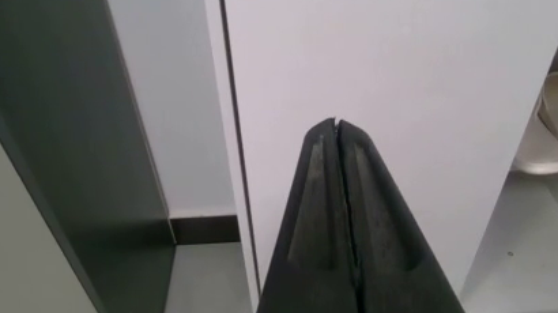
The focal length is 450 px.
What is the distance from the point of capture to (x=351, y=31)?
0.296 meters

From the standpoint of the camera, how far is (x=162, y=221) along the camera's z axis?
761 millimetres

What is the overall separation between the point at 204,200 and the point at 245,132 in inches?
17.57

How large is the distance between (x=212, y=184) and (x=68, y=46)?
13.81 inches

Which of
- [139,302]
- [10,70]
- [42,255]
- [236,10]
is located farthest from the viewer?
[139,302]

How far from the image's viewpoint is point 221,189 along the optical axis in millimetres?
761

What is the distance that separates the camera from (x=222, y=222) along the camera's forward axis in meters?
0.809

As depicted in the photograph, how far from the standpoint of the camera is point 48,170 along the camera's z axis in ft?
1.338

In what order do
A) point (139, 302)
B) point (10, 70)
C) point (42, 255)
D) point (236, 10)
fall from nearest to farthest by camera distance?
1. point (236, 10)
2. point (10, 70)
3. point (42, 255)
4. point (139, 302)

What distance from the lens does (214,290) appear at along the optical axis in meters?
0.762

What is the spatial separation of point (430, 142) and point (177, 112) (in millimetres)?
408

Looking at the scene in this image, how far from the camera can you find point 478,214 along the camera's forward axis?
0.426 m

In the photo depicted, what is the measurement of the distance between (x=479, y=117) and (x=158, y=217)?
543 millimetres

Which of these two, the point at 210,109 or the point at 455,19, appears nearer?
the point at 455,19

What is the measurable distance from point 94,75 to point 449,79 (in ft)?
1.276

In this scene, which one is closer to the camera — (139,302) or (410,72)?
(410,72)

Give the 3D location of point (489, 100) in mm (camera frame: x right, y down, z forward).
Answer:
(165, -44, 337)

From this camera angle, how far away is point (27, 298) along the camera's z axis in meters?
0.487

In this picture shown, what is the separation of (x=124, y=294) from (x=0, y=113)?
1.020 ft

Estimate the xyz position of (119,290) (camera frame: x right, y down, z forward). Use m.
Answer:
(-0.197, 0.166, 0.559)

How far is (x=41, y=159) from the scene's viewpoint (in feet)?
1.300

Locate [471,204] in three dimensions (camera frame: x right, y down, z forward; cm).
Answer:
(18.6, 4.7, 41.7)

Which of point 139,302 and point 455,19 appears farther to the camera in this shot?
point 139,302
